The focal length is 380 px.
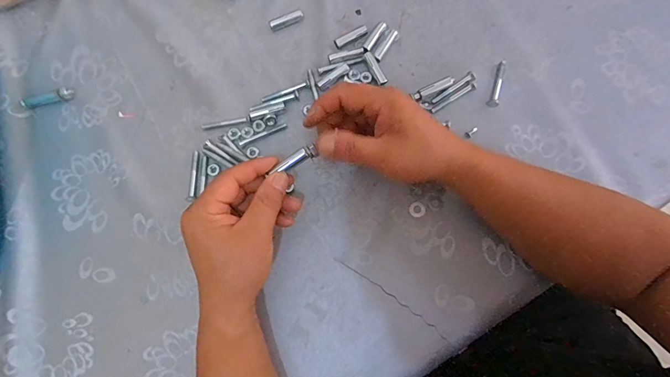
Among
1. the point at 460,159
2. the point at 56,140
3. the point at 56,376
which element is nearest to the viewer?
the point at 460,159

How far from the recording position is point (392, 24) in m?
0.45

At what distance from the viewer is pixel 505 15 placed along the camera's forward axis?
451 millimetres

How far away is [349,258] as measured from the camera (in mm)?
393

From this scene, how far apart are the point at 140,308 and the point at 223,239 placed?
0.16m

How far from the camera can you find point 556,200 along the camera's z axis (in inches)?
13.13

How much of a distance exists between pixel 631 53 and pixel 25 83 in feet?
2.26

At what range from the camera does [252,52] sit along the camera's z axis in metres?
0.44

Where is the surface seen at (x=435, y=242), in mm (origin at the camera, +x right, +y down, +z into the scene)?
(104, 56, 397)

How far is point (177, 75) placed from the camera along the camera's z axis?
0.44 metres

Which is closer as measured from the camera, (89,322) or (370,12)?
(89,322)

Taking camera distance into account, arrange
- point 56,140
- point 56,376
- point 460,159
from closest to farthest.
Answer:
point 460,159
point 56,376
point 56,140

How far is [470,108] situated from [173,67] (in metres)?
0.34

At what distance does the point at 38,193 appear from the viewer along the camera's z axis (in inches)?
16.28

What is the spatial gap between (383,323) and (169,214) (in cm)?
24.8

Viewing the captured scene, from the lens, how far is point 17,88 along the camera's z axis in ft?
1.43

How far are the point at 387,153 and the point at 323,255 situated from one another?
5.33 inches

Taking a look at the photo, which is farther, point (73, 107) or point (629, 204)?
point (73, 107)

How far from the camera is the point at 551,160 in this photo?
41.3 cm

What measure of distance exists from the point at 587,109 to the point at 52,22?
2.049ft

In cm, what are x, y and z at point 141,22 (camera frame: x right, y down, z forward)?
(-22.9, -19.6, 45.5)

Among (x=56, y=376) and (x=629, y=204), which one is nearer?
(x=629, y=204)

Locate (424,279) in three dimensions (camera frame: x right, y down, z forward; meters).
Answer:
(0.090, 0.092, 0.389)
